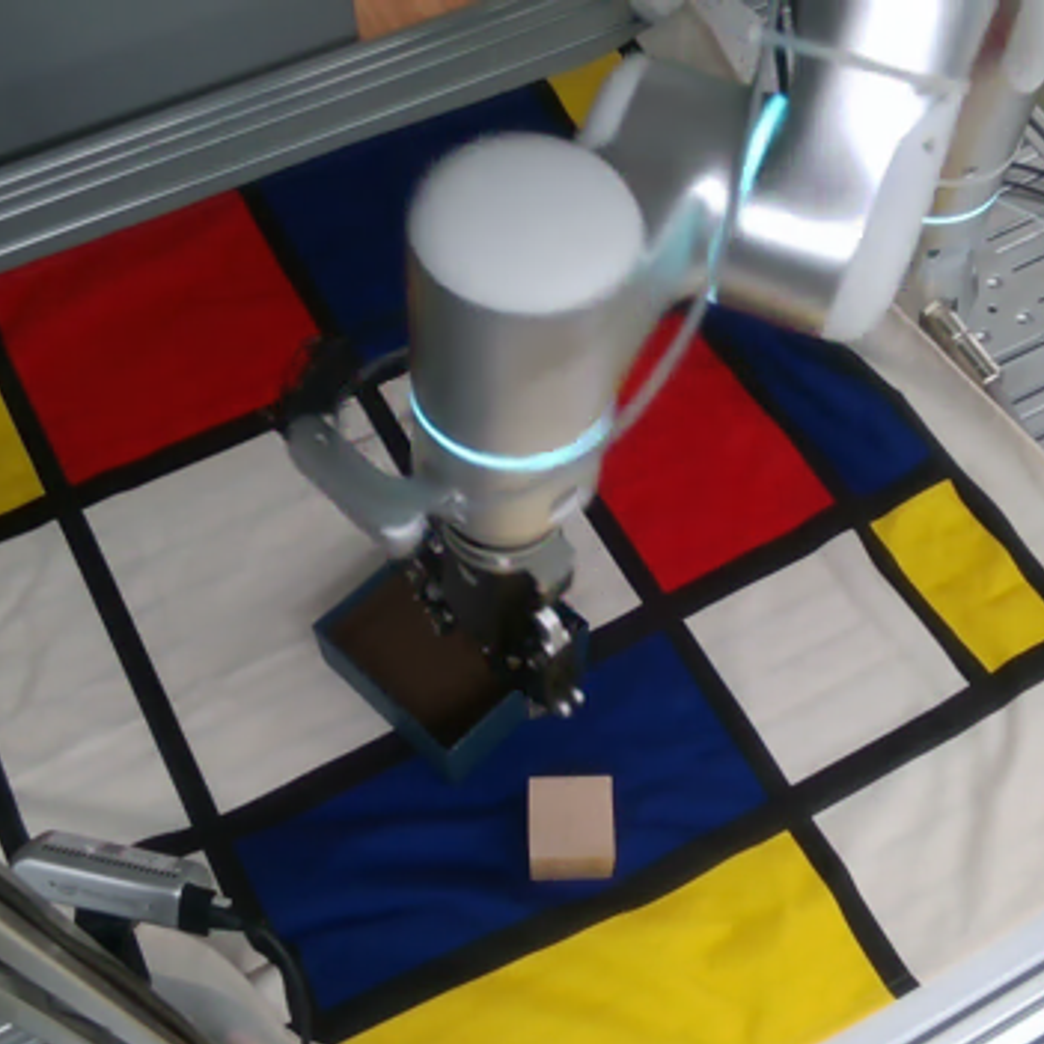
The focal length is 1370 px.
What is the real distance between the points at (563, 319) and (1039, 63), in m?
0.57
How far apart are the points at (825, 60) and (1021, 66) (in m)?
0.41
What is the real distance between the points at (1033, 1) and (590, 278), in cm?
51.7
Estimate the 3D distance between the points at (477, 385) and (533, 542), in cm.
12.8
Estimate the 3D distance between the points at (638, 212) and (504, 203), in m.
0.05
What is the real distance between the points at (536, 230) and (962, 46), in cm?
22.5
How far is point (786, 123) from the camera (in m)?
0.62
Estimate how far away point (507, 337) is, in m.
0.55
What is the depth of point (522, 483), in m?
0.65
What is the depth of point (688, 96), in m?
0.62
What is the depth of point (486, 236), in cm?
51.0
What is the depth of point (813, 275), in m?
0.62
